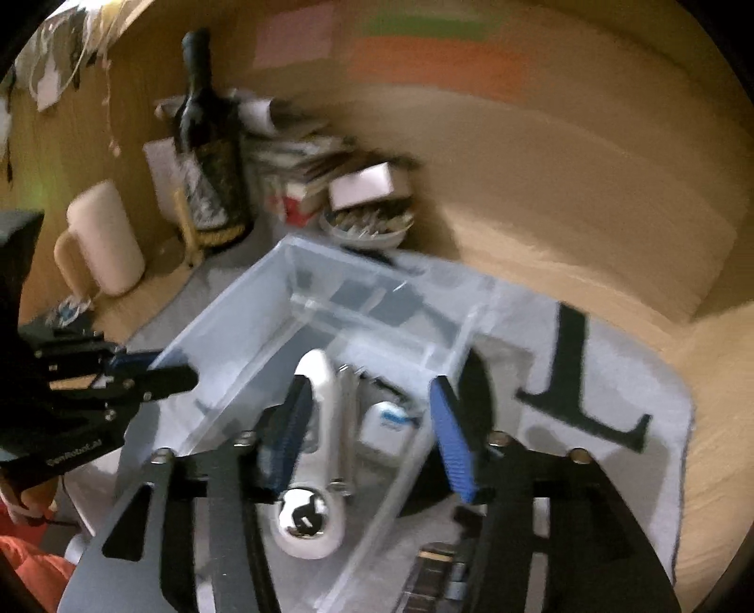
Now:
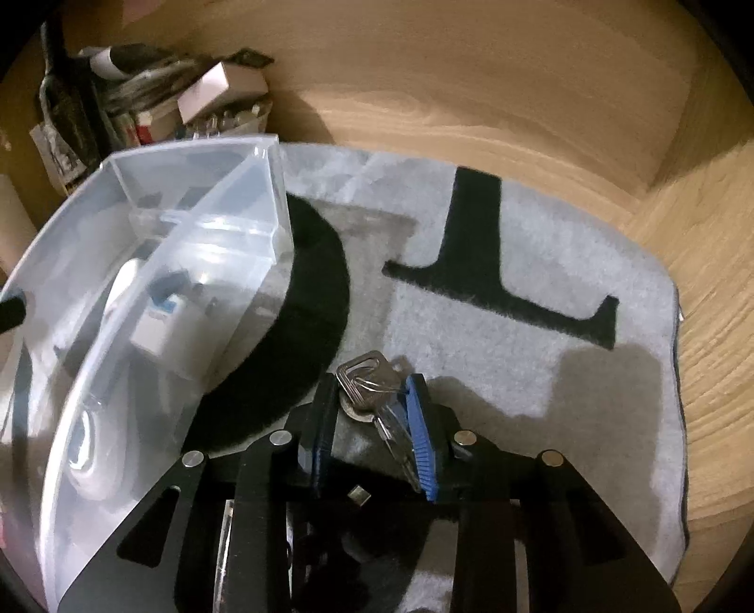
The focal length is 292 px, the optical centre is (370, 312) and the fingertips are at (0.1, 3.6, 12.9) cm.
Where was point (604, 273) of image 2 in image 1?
[646, 397]
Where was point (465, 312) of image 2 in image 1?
[560, 428]
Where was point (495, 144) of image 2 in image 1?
[585, 281]
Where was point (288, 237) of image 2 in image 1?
[460, 366]
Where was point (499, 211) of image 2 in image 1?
[584, 347]
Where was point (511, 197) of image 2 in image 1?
[592, 335]
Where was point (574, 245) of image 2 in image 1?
[628, 376]
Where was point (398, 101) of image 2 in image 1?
[521, 235]
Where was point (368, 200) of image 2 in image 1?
[503, 333]
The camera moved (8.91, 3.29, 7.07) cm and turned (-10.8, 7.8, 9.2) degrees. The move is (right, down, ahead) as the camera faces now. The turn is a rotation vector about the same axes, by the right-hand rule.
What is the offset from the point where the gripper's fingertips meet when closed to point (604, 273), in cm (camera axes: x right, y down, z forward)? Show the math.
Match in image 1: (646, 397)
Lens distortion: too large to triangulate
Estimated depth ≈ 16.9 cm
Right of the camera ≈ 18.0 cm
Down from the camera ≈ -3.0 cm
From the fingertips = (right, down, depth) - fingertips = (18.0, -3.0, 16.9) - (0.1, 3.6, 12.9) = (17.9, -6.6, 4.0) cm
Is that point where the fingertips would close? no
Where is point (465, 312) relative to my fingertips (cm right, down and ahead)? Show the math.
Match in image 1: (560, 428)
Lens distortion: too large to triangulate
Estimated depth ≈ 15.5 cm
Right of the camera ≈ 5.3 cm
Down from the camera ≈ 0.0 cm
From the fingertips = (right, down, depth) - fingertips = (5.3, 0.0, 15.5) - (0.1, 3.6, 12.9) = (5.2, -3.6, 2.6) cm
Is that point where the fingertips would close? no
